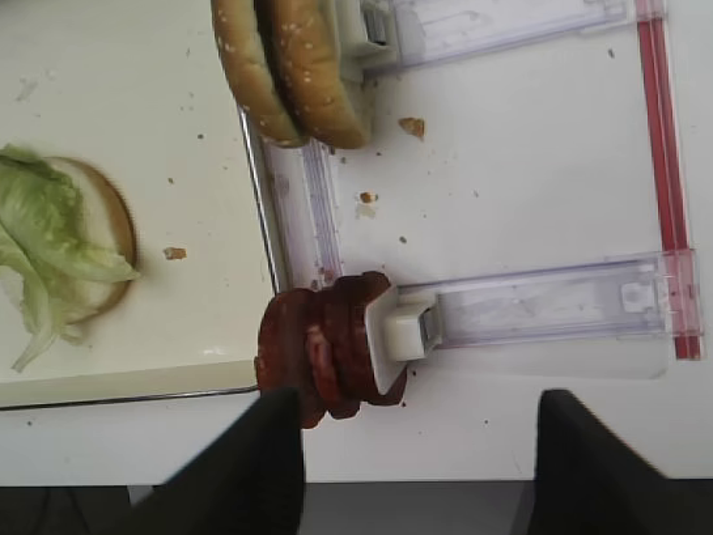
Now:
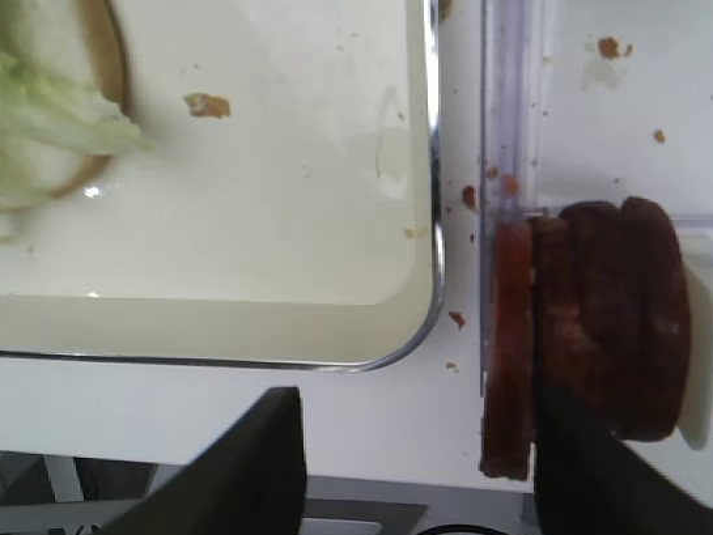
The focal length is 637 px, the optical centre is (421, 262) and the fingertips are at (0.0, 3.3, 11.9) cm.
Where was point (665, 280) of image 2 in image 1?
[359, 306]
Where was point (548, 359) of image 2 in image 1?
[309, 354]
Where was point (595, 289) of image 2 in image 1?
[328, 315]
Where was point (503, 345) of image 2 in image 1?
[280, 349]
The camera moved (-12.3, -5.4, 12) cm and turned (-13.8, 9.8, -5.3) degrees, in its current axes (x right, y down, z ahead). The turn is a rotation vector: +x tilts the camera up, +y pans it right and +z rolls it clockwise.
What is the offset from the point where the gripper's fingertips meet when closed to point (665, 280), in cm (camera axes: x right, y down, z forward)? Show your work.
Match in image 1: (359, 306)
Lens distortion: small
Without the rotation = (359, 306) rotated by (13.8, -9.8, 5.3) degrees = (247, 139)
Shift in x = 247 - 665 = -418 px
Pixels from centre = 247 - 421 = -174 px
Depth = (focal length × move right - pixels from centre × move ahead) / shift = (637 × (-12.3) - (-174) × 12) / (-418) = (-7835.1 - (-2088)) / (-418) = -5747.1 / (-418) = 13.7 cm
Right of the camera = (x - centre x) × depth / focal length = (665 - 421) × 13.7 / 637 = 5.2 cm
Down from the camera = (y - centre y) × depth / focal length = (280 - 262) × 13.7 / 637 = 0.4 cm
Offset = (right, down, depth) - fingertips = (5.2, 0.4, 13.7) - (0.0, 3.3, 11.9) = (5.2, -2.9, 1.8) cm
Would the fingertips close on that exact spot? no
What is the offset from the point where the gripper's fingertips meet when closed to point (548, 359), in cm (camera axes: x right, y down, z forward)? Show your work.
Match in image 1: (309, 354)
Lens distortion: small
Without the rotation = (309, 354) rotated by (13.8, -9.8, 5.3) degrees = (191, 184)
Shift in x = 191 - 548 = -357 px
Pixels from centre = 191 - 421 = -230 px
Depth = (focal length × move right - pixels from centre × move ahead) / shift = (637 × (-12.3) - (-230) × 12) / (-357) = (-7835.1 - (-2760)) / (-357) = -5075.1 / (-357) = 14.2 cm
Right of the camera = (x - centre x) × depth / focal length = (548 - 421) × 14.2 / 637 = 2.8 cm
Down from the camera = (y - centre y) × depth / focal length = (359 - 262) × 14.2 / 637 = 2.2 cm
Offset = (right, down, depth) - fingertips = (2.8, 2.2, 14.2) - (0.0, 3.3, 11.9) = (2.8, -1.1, 2.3) cm
Would the fingertips close on that exact spot? no
